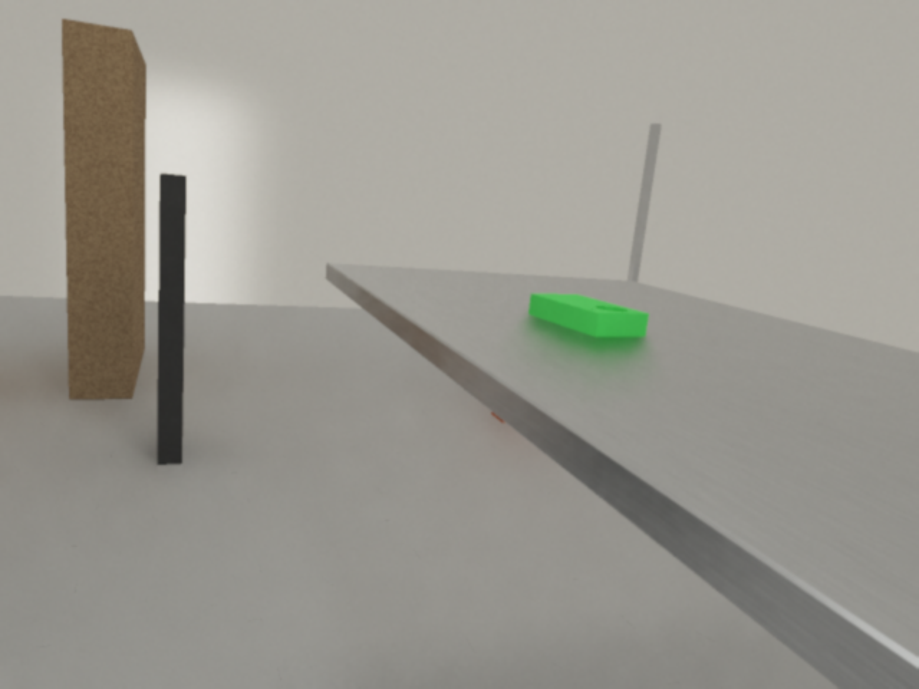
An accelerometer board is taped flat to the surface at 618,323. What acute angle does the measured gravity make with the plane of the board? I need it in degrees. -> 0°
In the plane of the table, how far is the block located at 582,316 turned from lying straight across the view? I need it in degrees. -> 61°
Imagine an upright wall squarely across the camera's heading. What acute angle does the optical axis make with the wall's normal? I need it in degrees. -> 12°
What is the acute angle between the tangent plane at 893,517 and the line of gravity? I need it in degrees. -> 90°
